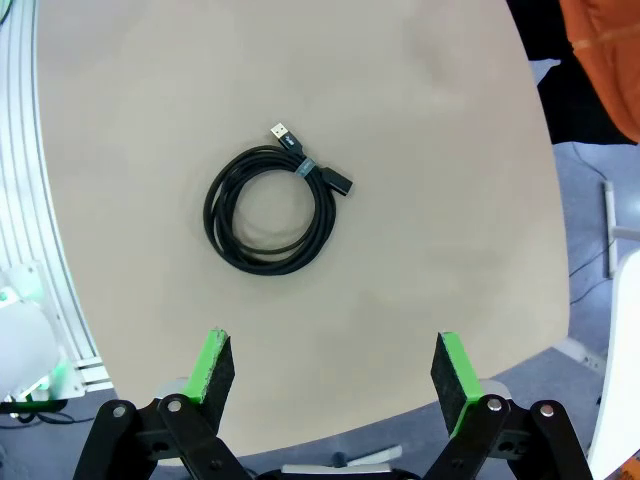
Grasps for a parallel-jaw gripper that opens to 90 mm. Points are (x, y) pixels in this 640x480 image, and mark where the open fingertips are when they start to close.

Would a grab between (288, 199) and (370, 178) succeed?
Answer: Yes

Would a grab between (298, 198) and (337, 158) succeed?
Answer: Yes

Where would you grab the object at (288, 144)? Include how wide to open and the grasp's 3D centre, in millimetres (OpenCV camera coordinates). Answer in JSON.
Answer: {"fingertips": [[198, 229], [247, 215]], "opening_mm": 51, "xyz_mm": [-97, -26, 346]}

